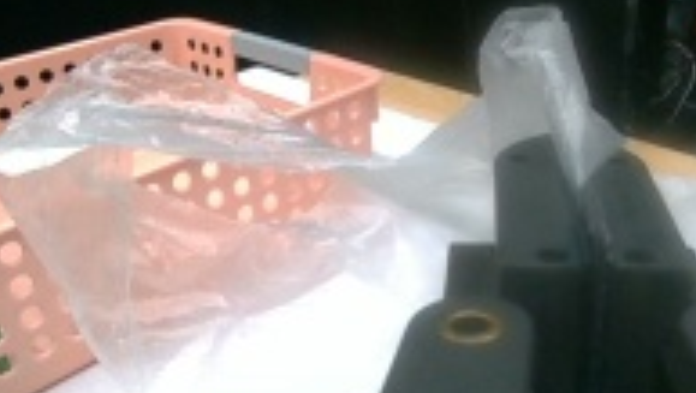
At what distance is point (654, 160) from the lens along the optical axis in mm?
516

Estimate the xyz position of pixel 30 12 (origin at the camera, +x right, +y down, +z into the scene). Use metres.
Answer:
(-0.443, -0.265, 1.220)

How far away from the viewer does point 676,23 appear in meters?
1.913

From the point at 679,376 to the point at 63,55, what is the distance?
0.519 m

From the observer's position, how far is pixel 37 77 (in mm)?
524

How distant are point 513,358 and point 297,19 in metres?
1.585

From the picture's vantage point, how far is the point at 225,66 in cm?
56.1

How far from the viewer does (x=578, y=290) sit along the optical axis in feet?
0.258

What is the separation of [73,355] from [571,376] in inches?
12.54

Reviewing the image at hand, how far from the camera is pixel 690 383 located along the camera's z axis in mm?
66

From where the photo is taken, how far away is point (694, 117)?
191.6 centimetres

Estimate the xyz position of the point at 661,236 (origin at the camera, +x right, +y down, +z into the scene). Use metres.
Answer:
(0.034, 0.004, 0.081)

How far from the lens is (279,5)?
1.561 m

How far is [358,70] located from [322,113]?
0.046 m

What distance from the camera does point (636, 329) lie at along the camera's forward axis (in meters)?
0.076

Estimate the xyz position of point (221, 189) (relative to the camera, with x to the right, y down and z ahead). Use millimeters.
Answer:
(-55, -4, 374)
